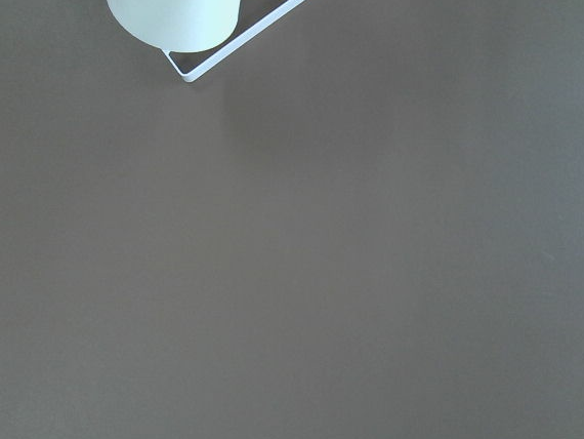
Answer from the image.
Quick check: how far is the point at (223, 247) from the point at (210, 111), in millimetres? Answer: Approx. 93 mm.
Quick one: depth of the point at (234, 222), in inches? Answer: Approx. 12.6 in.
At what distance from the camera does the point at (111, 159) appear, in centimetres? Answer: Approx. 32.0 cm.
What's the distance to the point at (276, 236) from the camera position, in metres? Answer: Approx. 0.322 m.
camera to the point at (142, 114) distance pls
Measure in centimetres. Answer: Approx. 32.2 cm.
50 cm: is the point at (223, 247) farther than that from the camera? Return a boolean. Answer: False
